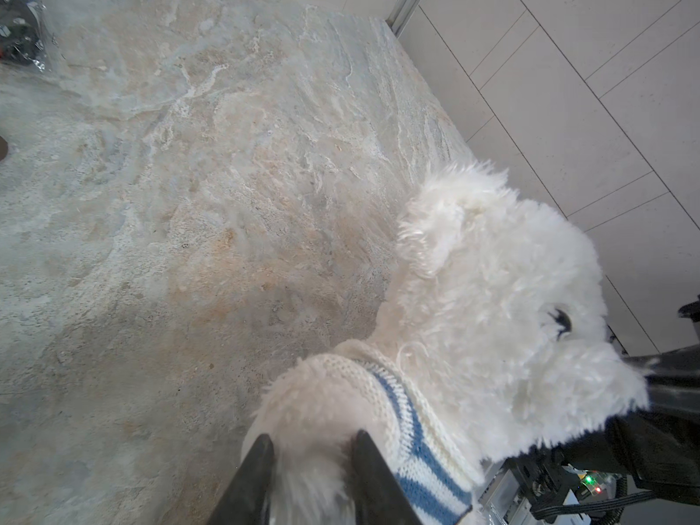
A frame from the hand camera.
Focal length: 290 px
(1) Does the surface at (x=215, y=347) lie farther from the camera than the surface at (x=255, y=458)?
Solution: yes
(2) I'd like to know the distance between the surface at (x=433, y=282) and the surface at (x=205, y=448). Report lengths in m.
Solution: around 0.205 m
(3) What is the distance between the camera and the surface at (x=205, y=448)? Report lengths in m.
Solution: around 0.206 m
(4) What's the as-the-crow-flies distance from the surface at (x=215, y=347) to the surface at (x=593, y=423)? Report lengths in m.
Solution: around 0.241 m
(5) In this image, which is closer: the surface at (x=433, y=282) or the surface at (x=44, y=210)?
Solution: the surface at (x=433, y=282)
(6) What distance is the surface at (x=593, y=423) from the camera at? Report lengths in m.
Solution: around 0.127 m
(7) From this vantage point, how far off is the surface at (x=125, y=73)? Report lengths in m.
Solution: around 0.302 m
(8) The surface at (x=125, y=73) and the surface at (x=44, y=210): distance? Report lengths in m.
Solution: around 0.177 m
